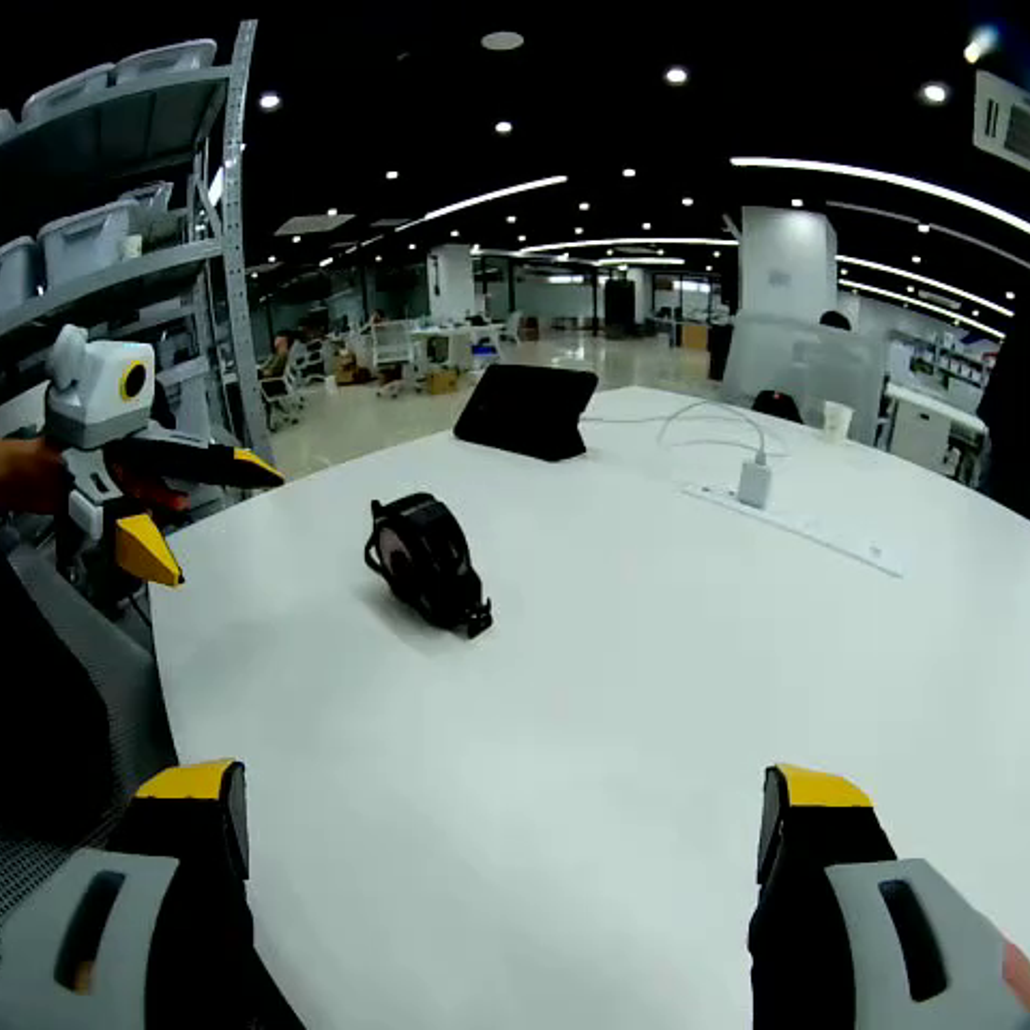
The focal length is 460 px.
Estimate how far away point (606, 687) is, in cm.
27.4
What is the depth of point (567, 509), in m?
0.494
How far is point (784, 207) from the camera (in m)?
3.246
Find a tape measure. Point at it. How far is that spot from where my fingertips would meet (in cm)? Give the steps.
Where the fingertips would meet: at (517, 754), depth ≈ 12.5 cm
Tape measure: at (428, 565), depth ≈ 31.5 cm
Forward = object depth − fingertip depth = 31.5 − 12.5 = 19.0 cm
Right of the fingertips ≈ -5.7 cm
Down from the fingertips ≈ -4.9 cm
Distance = √(forward² + right² + down²) = √(19.0² + (-5.7)² + (-4.9)²) = 20.4 cm
